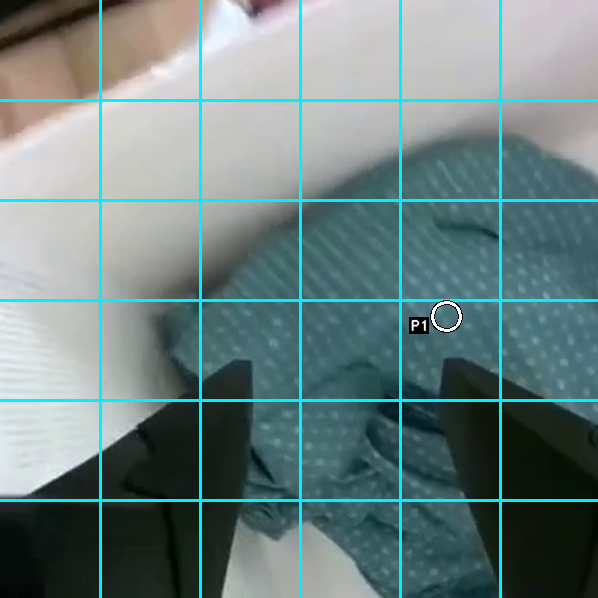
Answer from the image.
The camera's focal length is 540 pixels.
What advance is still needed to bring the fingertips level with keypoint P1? 11.9cm
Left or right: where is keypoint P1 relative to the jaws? right
